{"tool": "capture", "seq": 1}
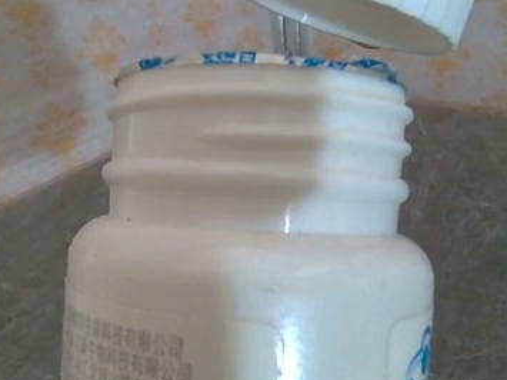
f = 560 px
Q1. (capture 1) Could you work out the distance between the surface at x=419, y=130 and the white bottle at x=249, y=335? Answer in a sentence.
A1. In the real scene, the surface at x=419, y=130 and the white bottle at x=249, y=335 are separated by 51.9 centimeters, point to point.

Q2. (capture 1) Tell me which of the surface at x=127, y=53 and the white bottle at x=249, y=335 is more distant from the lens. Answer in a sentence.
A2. As for the surface at x=127, y=53 and the white bottle at x=249, y=335, the farther away is the surface at x=127, y=53.

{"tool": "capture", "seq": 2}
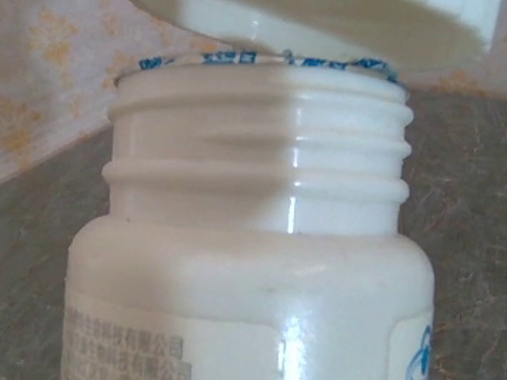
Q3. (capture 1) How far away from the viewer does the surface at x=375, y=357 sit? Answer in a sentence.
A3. As far as I can tell, the surface at x=375, y=357 is 5.5 centimeters from the camera.

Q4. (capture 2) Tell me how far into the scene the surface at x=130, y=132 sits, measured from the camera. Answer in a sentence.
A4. From where the picture was taken, the surface at x=130, y=132 is about 6.0 centimeters away.

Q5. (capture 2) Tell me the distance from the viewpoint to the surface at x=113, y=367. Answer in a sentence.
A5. The distance from the camera to the surface at x=113, y=367 is 5.5 centimeters.

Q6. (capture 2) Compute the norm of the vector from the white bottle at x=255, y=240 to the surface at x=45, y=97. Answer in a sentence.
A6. In the real scene, the white bottle at x=255, y=240 and the surface at x=45, y=97 are separated by 51.9 centimeters, point to point.

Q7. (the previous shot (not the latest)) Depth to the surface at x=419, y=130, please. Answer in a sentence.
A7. The distance from the camera to the surface at x=419, y=130 is 54.1 centimeters.

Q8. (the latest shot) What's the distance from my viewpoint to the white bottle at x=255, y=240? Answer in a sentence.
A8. The distance from the camera to the white bottle at x=255, y=240 is 5.5 centimeters.

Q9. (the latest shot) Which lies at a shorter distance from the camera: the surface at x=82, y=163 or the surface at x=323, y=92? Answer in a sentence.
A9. Between the surface at x=82, y=163 and the surface at x=323, y=92, the one closer to the camera is the surface at x=323, y=92.

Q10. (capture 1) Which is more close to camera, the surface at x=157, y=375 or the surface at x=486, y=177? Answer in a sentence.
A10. In the comparison between the surface at x=157, y=375 and the surface at x=486, y=177, the closer to the camera is the surface at x=157, y=375.

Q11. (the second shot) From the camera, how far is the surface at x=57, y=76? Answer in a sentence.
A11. The depth of the surface at x=57, y=76 is 53.3 centimeters.

